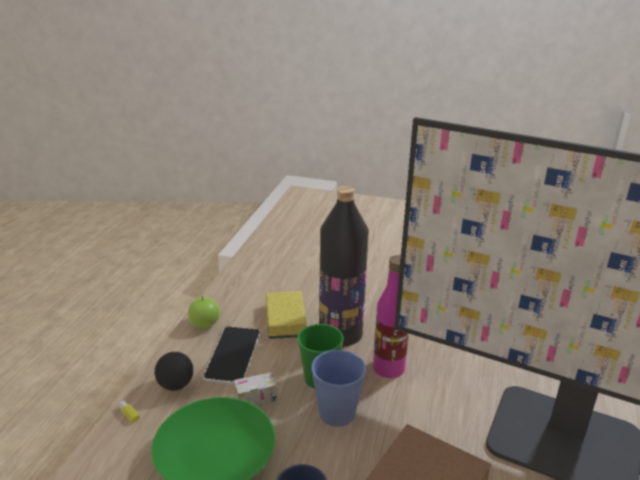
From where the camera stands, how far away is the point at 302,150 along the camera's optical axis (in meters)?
3.419

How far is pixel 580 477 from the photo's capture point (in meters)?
0.902

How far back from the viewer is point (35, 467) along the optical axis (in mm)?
1900

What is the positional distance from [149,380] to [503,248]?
649 mm

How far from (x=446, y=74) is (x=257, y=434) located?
2.658 meters

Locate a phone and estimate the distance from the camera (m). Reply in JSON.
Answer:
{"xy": [232, 355], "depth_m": 1.135}

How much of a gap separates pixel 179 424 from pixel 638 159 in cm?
75.9

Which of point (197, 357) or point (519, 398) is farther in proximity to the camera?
point (197, 357)

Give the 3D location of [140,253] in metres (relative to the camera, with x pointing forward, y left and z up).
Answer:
(3.045, 0.895, -0.067)

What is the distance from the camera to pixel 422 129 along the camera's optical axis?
0.853m

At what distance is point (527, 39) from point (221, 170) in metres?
1.777

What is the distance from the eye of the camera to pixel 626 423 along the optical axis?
997 mm

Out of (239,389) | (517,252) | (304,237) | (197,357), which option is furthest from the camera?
(304,237)

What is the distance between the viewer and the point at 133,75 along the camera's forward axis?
320.9 cm

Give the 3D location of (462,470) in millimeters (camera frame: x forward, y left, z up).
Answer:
(858, -200, -324)

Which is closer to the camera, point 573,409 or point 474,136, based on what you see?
point 474,136

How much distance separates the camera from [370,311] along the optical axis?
1.276m

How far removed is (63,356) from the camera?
235.8 centimetres

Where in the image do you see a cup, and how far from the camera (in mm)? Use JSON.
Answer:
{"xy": [338, 397], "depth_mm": 952}
